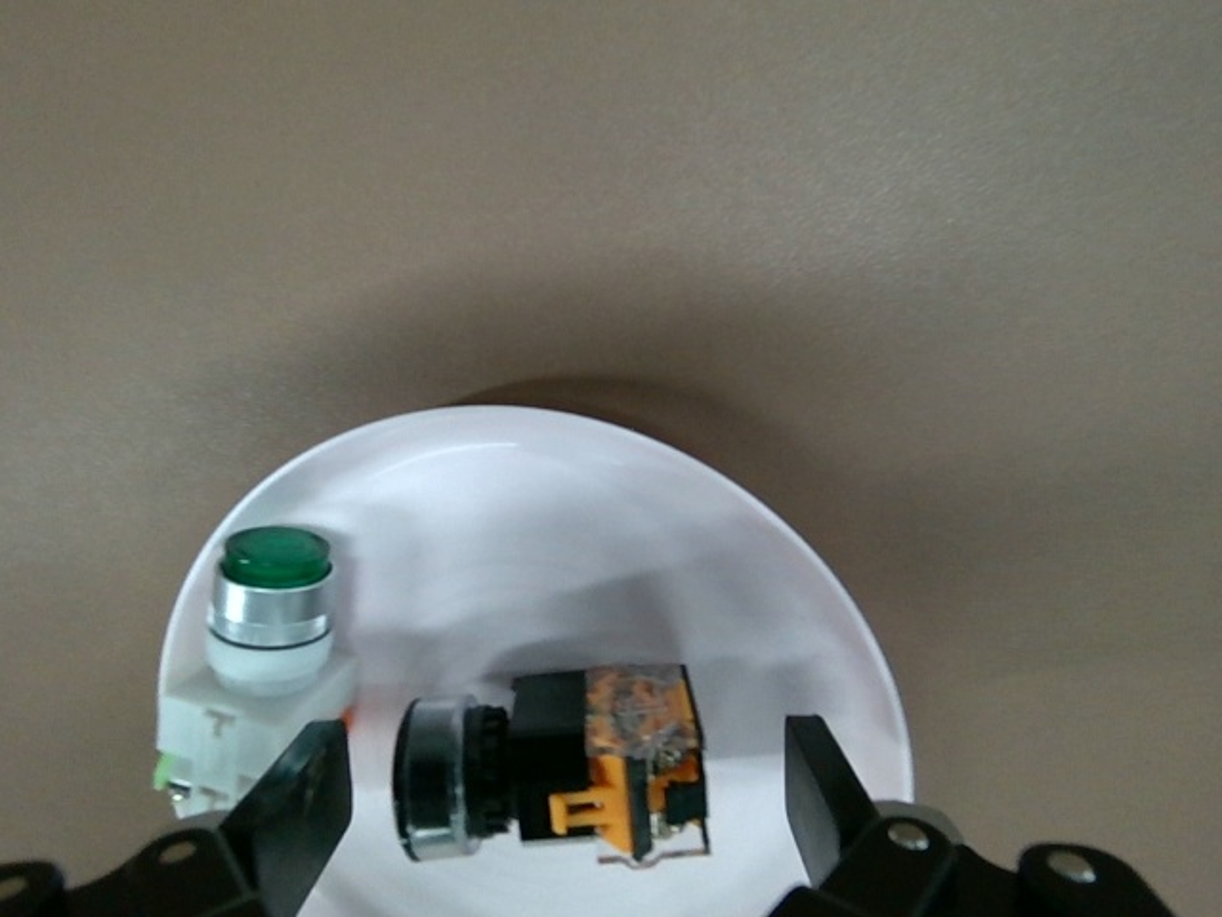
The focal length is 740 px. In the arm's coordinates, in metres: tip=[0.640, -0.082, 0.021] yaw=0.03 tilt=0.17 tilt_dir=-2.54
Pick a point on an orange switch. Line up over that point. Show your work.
Orange switch: at (573, 765)
Where the gripper would land: (566, 730)
Gap right in the picture ≈ 0.003 m
Gap up in the picture ≈ -0.004 m
Picture right, in the arm's axes = (cos(yaw), sin(yaw)) = (cos(0.03), sin(0.03)) = (1.000, 0.030)
Picture up, in the arm's axes = (-sin(yaw), cos(yaw)) = (-0.030, 1.000)
Move = gap right · picture right + gap up · picture up = 0.003 · (1.000, 0.030) + (-0.004) · (-0.030, 1.000) = (0.003, -0.004) m
New position = tip + move = (0.640, -0.082) + (0.003, -0.004) = (0.643, -0.086) m
Distance to move = √(0.003² + (-0.004)²) = 0.005 m
Lined up already (within 0.02 m)? 0.005 < 0.02, so yes
